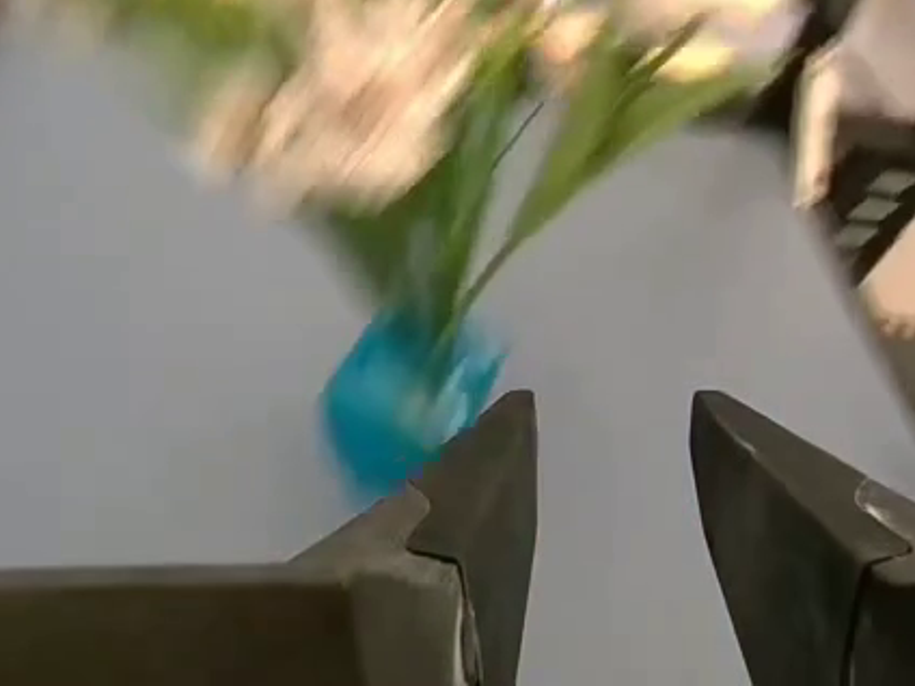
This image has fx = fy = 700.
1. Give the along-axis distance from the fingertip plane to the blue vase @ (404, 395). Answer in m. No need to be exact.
Around 0.18m to go.
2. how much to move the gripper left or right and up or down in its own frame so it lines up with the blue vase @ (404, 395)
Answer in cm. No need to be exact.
Move 8cm to the left and 9cm down.
